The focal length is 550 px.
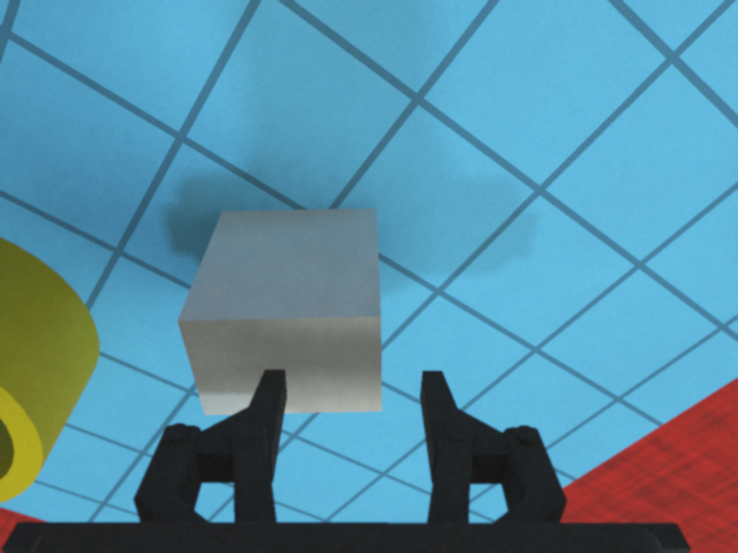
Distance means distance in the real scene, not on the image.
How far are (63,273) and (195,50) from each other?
0.096 meters

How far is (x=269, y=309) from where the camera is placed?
0.139 meters

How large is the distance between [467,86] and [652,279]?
4.00 inches

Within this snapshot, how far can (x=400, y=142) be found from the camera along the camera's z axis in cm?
16.8

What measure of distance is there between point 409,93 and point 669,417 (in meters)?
0.189

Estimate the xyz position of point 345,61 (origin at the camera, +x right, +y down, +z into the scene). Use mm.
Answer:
(-7, -60, 153)

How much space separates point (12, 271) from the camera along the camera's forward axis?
0.591ft

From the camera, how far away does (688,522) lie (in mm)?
300

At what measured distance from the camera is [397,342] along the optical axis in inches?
8.52

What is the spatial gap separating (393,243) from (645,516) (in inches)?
8.87

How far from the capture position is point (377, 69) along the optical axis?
0.155 meters

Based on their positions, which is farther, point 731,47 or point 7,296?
point 7,296

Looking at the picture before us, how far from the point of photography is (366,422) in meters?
0.244

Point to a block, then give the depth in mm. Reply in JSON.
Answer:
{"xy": [287, 310], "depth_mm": 139}

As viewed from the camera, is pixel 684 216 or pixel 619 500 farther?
pixel 619 500

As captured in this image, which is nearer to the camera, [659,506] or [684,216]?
[684,216]

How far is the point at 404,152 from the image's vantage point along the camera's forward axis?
0.556 ft

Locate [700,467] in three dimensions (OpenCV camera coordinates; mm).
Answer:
(163, 94, 270)
